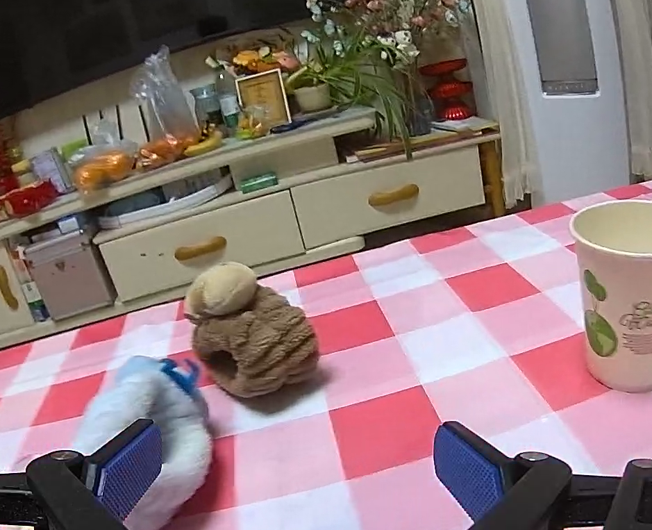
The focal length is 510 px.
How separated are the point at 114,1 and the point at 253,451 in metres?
1.454

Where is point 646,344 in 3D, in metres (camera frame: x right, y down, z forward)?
(0.160, 0.037, 0.221)

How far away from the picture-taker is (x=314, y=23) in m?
1.408

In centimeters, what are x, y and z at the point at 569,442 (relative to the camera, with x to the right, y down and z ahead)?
(11.6, 8.1, 21.6)

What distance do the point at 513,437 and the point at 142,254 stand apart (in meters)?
1.213

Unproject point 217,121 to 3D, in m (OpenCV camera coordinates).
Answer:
(-0.300, -0.407, 1.407)

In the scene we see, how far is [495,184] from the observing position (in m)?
1.386

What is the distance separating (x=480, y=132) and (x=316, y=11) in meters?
0.560

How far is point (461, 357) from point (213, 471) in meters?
0.156

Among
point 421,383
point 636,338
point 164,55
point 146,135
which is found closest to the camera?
point 636,338

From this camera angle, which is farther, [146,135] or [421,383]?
[146,135]

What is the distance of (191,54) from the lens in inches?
55.43

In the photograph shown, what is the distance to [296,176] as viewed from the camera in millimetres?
1322

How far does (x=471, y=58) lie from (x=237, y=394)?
1454 mm

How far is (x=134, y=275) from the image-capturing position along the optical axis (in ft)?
4.307

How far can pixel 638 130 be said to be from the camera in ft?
3.845

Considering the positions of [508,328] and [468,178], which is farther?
[468,178]

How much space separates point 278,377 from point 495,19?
125.3cm

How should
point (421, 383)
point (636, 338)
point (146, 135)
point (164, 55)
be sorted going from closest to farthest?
point (636, 338), point (421, 383), point (164, 55), point (146, 135)

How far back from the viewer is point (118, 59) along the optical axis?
1.344m

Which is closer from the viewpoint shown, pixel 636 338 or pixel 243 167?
pixel 636 338

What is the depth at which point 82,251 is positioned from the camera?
1.263 metres

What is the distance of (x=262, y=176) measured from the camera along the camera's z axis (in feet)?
4.334
